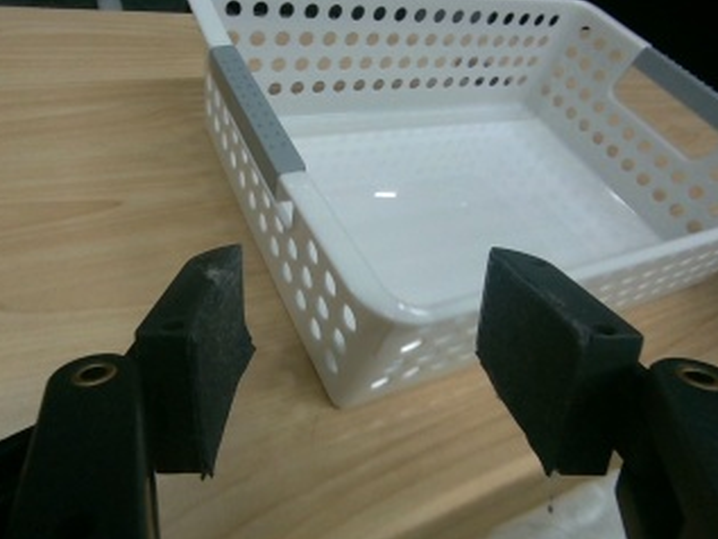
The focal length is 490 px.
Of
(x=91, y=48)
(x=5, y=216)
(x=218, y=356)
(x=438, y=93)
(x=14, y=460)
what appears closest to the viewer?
(x=14, y=460)

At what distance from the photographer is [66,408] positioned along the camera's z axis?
0.188ft

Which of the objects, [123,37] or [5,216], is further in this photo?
[123,37]

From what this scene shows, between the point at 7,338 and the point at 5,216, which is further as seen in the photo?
the point at 5,216

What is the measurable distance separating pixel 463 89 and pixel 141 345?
35.3 centimetres

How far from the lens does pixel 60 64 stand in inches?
11.33

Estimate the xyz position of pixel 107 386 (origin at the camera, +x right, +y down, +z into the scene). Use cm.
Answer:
(-3.3, 1.5, 6.1)

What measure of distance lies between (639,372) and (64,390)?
8.0 cm

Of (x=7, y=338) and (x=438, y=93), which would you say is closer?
(x=7, y=338)

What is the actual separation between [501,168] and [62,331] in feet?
0.93

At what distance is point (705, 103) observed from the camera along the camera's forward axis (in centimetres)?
31.0

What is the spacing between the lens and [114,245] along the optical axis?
0.22 m

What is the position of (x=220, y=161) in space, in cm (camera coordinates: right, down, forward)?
(-7.9, -6.1, 27.3)

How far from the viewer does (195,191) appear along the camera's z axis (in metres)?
0.25

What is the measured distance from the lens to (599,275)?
180mm

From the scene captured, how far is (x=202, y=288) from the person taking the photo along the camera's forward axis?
0.08 metres

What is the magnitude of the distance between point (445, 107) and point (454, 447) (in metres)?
0.26

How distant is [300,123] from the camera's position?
309 mm

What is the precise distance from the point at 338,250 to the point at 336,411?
85 mm

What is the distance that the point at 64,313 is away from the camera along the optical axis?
191mm

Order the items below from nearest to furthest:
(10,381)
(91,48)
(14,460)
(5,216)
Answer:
(14,460) → (10,381) → (5,216) → (91,48)

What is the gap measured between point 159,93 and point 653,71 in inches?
12.40

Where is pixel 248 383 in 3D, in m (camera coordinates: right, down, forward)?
(-0.045, 0.047, 0.196)
